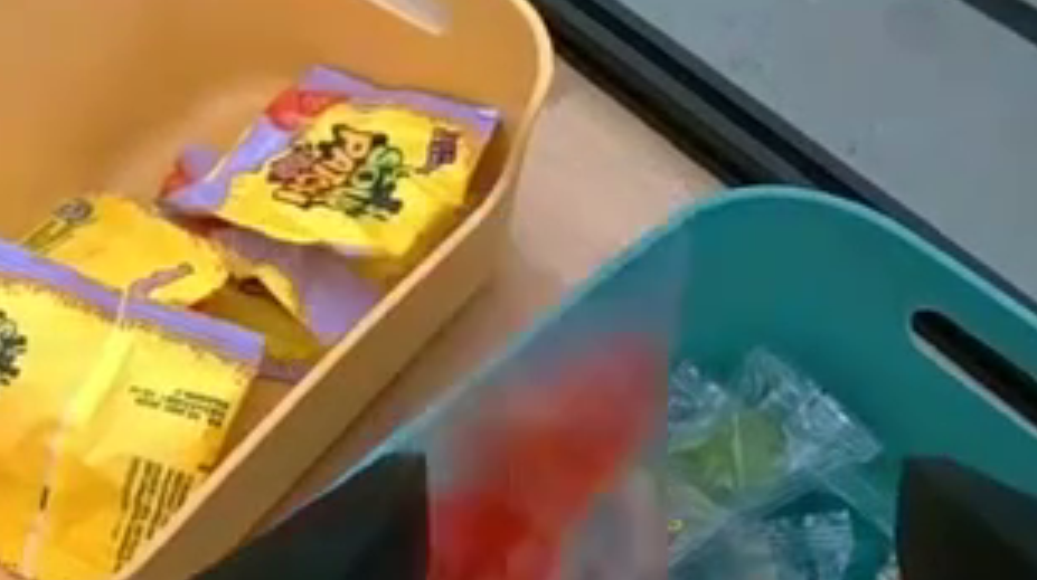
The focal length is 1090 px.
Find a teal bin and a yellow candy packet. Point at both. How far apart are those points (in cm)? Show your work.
Teal bin: at (786, 273), depth ≈ 25.4 cm
Yellow candy packet: at (78, 380), depth ≈ 26.3 cm
Gap in the image plane ≈ 17.2 cm
Depth gap = 26.3 - 25.4 = 0.9 cm
Total distance = sqrt(gap in the image plane^2 + depth gap^2) = sqrt(17.2^2 + 0.9^2) = 17.2 cm
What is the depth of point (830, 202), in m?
0.239
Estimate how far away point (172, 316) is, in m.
0.270
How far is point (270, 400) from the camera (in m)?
0.280
